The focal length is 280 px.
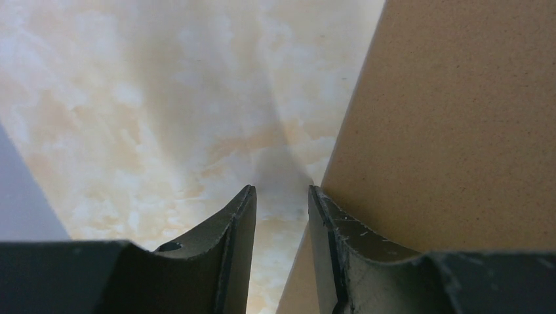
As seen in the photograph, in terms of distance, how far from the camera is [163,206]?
169 mm

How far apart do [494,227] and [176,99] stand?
0.17m

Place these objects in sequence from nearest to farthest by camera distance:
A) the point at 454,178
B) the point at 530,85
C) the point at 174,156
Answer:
the point at 530,85
the point at 454,178
the point at 174,156

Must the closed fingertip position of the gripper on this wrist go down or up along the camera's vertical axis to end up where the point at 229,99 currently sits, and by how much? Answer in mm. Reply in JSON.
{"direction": "up", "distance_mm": 48}

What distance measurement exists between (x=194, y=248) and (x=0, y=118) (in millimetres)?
175

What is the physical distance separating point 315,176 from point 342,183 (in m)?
0.01

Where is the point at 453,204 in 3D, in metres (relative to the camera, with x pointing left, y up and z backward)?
(-0.083, -0.023, -0.136)

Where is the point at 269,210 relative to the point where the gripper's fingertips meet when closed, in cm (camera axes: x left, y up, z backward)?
(0.8, -1.1, -1.1)

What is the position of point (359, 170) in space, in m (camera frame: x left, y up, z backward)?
(-0.038, -0.007, -0.140)

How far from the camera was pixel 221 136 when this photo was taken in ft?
0.48

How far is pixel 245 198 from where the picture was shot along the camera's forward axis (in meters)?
0.13

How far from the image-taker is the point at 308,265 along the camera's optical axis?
0.558ft

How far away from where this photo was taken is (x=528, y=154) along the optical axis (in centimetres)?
12.2

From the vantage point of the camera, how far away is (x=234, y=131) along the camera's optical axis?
0.14 m

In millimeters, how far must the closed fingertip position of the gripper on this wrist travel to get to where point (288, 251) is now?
42

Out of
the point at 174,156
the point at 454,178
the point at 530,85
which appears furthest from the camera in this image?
the point at 174,156

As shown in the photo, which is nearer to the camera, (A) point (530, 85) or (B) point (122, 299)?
(B) point (122, 299)

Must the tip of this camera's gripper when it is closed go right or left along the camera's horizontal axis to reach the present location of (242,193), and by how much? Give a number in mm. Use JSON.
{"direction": "left", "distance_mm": 19}

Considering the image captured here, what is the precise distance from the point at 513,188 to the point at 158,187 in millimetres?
182

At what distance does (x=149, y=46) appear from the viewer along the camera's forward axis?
0.445 ft

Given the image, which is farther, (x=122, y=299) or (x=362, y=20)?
(x=362, y=20)

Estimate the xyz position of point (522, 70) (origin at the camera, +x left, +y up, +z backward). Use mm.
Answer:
(-94, 34, -110)

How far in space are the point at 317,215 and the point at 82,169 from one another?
0.478ft

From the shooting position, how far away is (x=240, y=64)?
133 millimetres

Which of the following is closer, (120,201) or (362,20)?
(362,20)

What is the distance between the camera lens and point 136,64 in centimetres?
14.0

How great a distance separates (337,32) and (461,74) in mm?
54
